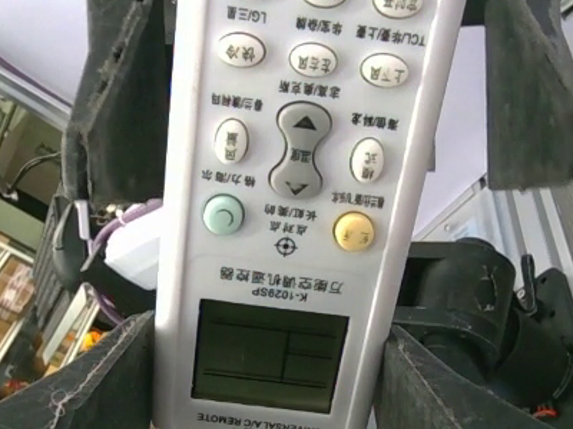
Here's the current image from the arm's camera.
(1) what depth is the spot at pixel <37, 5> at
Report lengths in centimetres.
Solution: Approximately 68.4 centimetres
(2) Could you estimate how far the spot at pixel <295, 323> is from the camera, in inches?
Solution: Approximately 4.9 inches
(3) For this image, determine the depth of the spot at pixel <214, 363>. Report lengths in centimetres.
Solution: Approximately 12.6 centimetres
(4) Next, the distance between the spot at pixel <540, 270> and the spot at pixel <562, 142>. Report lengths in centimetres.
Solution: Approximately 46.9 centimetres
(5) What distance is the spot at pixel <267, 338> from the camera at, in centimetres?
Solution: Approximately 12.5 centimetres
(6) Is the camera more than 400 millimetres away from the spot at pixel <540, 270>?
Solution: Yes
